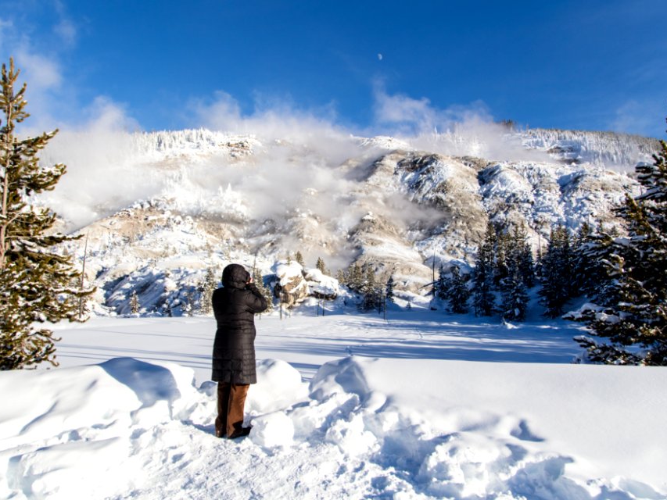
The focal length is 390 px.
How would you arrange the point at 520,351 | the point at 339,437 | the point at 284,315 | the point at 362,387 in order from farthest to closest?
the point at 284,315 → the point at 520,351 → the point at 362,387 → the point at 339,437

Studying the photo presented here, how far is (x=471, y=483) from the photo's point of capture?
3225mm

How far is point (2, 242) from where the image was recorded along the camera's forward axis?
756 centimetres

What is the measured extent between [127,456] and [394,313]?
73498mm

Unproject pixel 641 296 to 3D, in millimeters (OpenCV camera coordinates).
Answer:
(5842, 884, 7309)

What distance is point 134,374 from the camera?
570 cm

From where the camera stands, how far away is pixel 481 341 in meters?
26.0

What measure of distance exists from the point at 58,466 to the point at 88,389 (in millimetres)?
1973

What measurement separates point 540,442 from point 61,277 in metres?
8.47

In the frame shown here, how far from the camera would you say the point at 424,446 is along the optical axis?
3.88 metres

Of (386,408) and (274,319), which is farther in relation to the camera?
(274,319)

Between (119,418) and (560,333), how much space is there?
118ft

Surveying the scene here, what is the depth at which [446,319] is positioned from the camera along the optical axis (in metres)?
56.9

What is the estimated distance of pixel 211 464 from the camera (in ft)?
12.5

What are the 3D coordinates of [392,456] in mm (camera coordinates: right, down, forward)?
(591, 2047, 3878)

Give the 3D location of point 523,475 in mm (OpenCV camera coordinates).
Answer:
(1630, 1934, 3330)

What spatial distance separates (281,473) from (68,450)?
190 cm

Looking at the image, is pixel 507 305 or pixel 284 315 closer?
pixel 507 305

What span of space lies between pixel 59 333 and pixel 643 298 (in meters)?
27.9

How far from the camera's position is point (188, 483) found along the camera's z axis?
3.49 m

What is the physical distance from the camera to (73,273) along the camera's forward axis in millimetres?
8063

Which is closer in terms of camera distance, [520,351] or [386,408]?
[386,408]

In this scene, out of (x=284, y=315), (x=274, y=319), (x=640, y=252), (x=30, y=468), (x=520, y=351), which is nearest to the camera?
(x=30, y=468)
